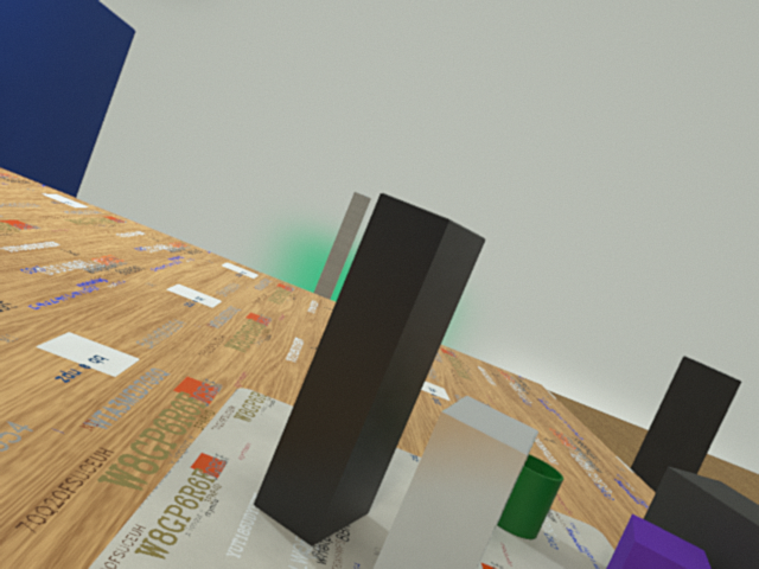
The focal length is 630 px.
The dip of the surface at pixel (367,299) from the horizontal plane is 90°.
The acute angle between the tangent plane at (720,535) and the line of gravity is 0°.
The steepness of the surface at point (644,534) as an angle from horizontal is 0°.
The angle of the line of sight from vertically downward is 84°.
